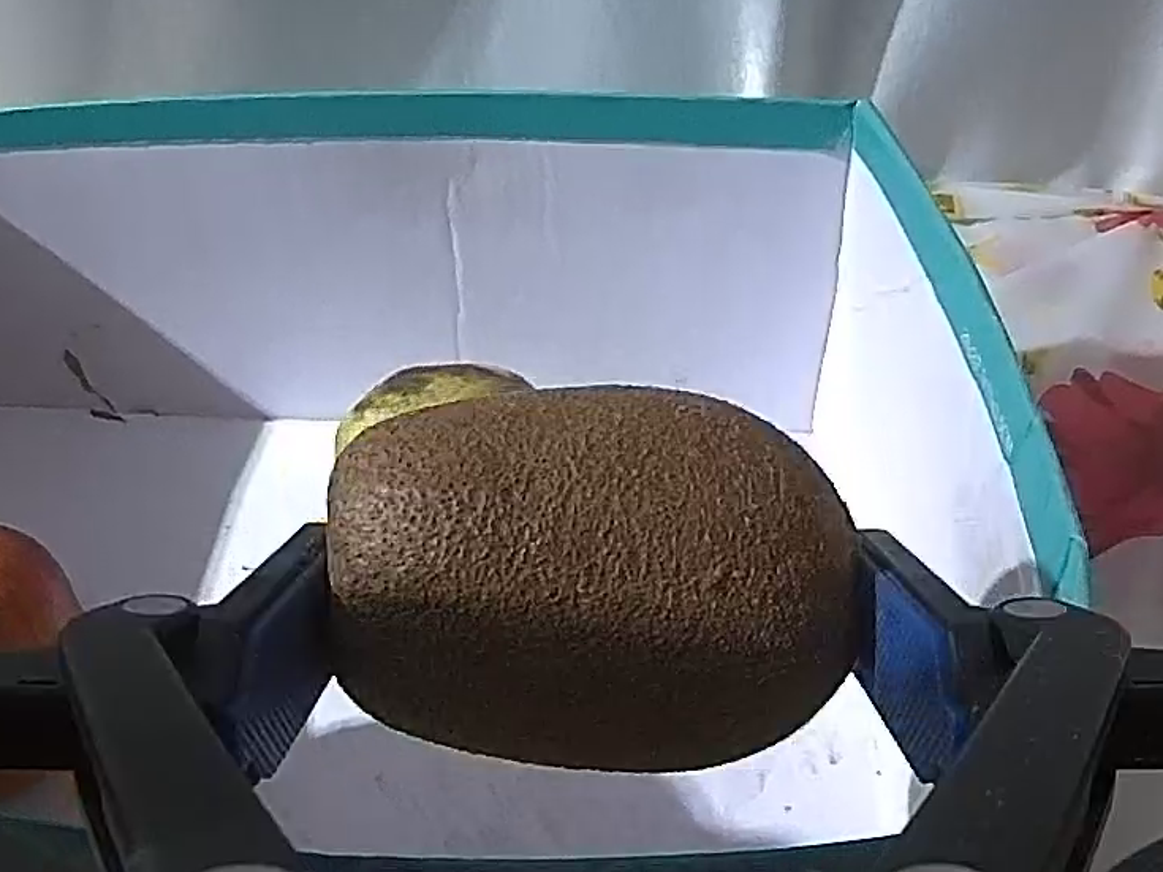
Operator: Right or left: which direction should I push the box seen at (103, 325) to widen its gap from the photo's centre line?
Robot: left
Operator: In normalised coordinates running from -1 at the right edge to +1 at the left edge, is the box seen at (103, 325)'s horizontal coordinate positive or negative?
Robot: positive
